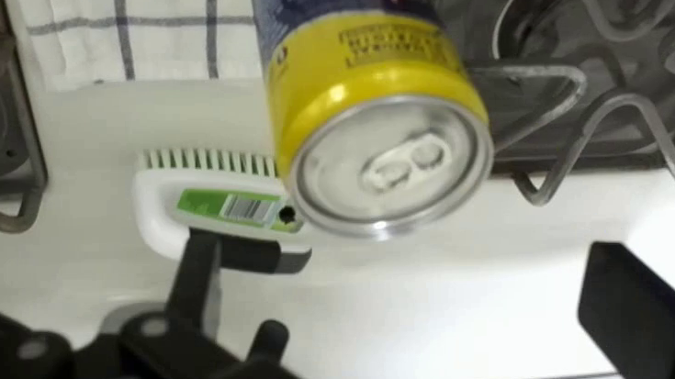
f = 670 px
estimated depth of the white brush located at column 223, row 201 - 35 cm.
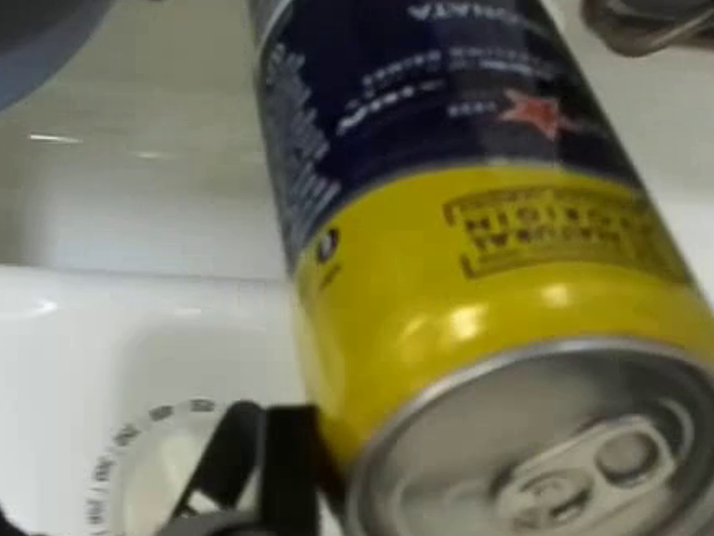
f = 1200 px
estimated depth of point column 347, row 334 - 15 cm.
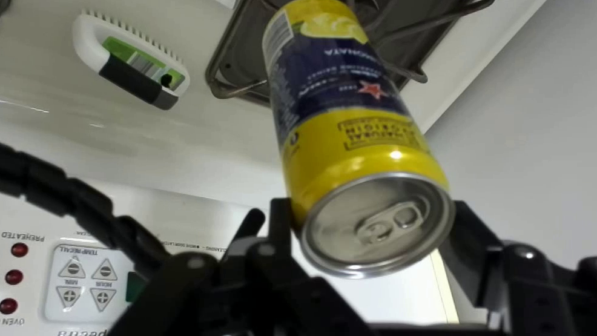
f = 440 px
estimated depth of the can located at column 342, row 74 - 16 cm.
